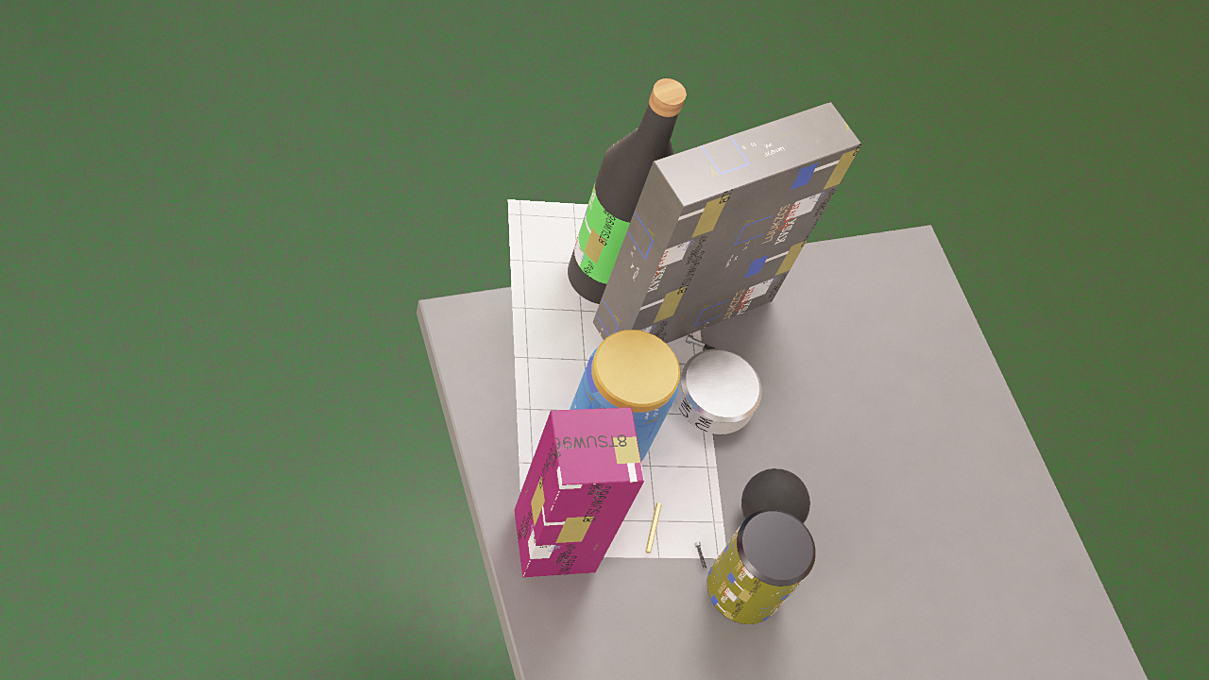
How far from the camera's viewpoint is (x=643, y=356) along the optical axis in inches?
51.07

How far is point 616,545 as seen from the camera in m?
1.355

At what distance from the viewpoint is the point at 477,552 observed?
212.1cm

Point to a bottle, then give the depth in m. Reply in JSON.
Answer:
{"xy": [621, 191], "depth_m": 1.334}

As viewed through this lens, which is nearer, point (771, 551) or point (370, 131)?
point (771, 551)

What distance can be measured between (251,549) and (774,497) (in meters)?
0.991

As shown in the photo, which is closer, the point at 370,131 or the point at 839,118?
the point at 839,118

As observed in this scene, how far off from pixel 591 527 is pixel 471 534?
929 mm

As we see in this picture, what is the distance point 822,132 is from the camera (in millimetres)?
1303

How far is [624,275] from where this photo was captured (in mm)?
1373

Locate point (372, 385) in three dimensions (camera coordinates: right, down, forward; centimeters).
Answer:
(-36.5, 7.2, 222.7)

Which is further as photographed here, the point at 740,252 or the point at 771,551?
the point at 740,252

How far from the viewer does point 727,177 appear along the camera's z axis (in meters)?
1.253

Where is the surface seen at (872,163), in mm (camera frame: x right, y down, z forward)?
(508, -334, 2679)

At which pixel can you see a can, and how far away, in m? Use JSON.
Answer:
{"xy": [718, 391], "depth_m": 1.425}

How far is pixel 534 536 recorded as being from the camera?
1.260 m

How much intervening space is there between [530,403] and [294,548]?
2.600 ft

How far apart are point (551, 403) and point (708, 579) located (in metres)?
0.236

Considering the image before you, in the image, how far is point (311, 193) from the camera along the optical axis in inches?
94.02
